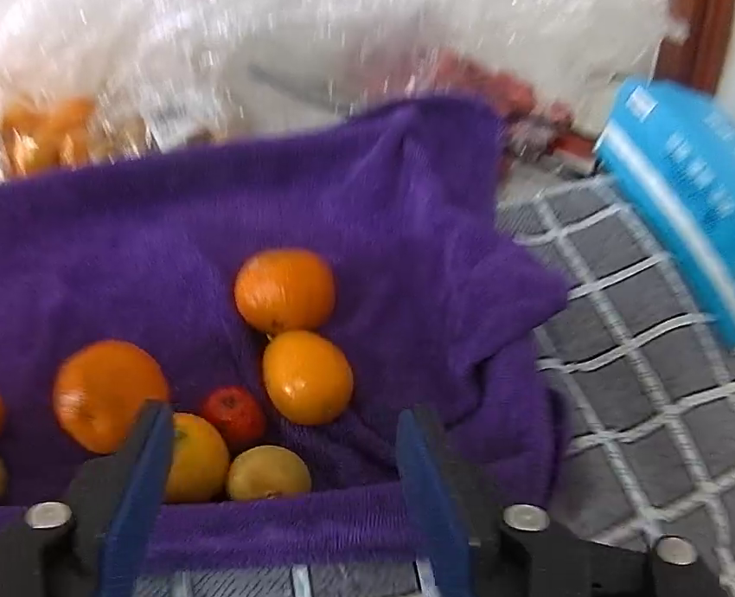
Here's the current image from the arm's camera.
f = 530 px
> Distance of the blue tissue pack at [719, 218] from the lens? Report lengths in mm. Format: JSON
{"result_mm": 217}
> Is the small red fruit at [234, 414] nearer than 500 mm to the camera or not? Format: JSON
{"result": true}
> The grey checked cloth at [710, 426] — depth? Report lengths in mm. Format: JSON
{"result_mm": 189}
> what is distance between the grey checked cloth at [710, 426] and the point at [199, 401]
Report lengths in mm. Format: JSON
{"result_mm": 216}
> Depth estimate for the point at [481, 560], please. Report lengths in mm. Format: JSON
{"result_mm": 72}
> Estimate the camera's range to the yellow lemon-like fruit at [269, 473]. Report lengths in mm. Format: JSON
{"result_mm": 164}
